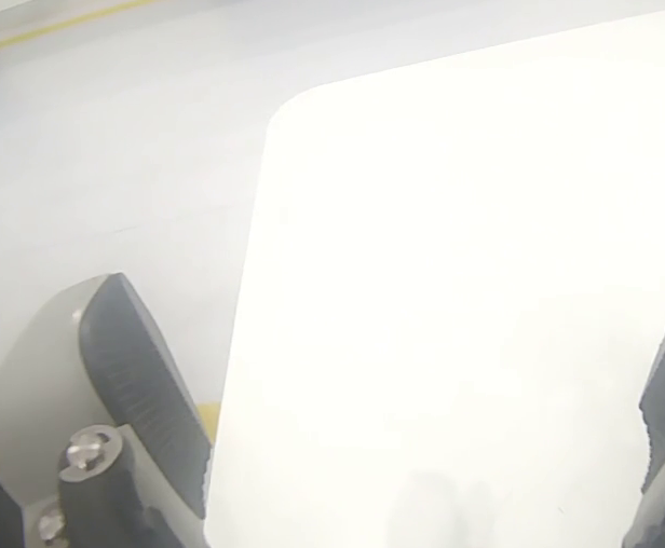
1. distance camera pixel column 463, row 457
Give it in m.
0.240 m
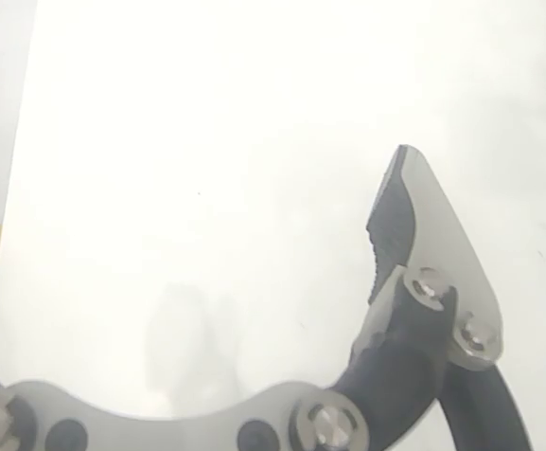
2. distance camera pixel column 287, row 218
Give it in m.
0.273 m
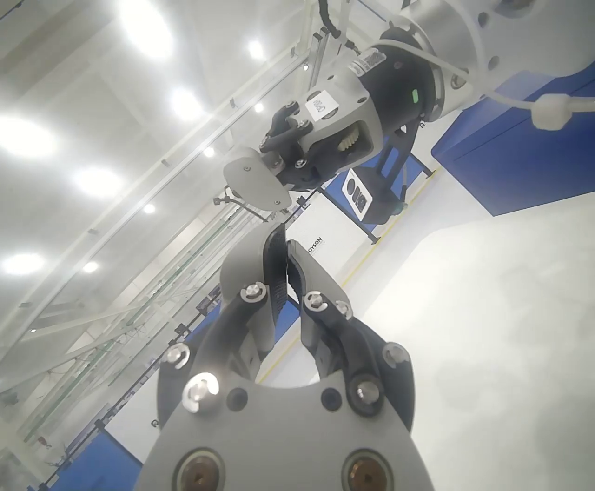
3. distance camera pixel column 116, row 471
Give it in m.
2.640 m
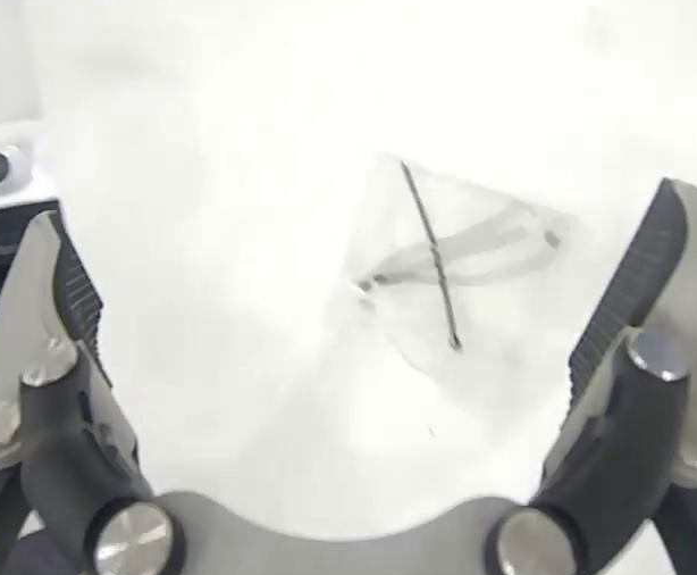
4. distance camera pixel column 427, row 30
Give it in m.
0.259 m
